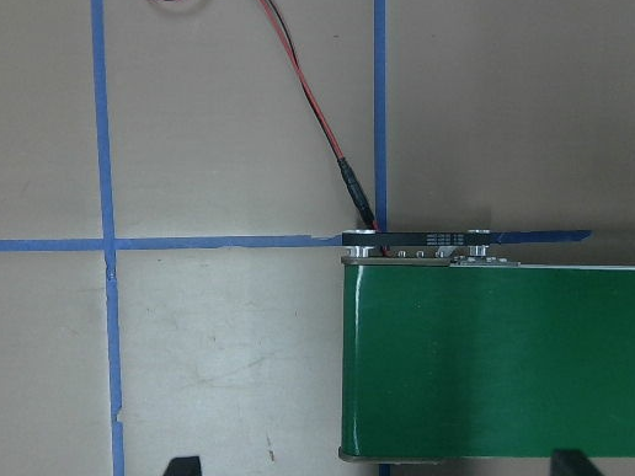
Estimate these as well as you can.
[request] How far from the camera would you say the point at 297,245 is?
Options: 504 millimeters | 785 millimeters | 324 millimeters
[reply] 504 millimeters
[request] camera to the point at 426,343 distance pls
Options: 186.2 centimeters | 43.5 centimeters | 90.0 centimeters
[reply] 43.5 centimeters
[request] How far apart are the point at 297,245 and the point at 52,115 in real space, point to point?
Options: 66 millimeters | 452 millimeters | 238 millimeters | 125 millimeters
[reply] 238 millimeters
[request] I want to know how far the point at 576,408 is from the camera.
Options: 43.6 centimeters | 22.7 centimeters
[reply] 43.6 centimeters
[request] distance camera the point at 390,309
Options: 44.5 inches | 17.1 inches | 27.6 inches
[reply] 17.1 inches
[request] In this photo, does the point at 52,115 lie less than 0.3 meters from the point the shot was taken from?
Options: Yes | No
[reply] No
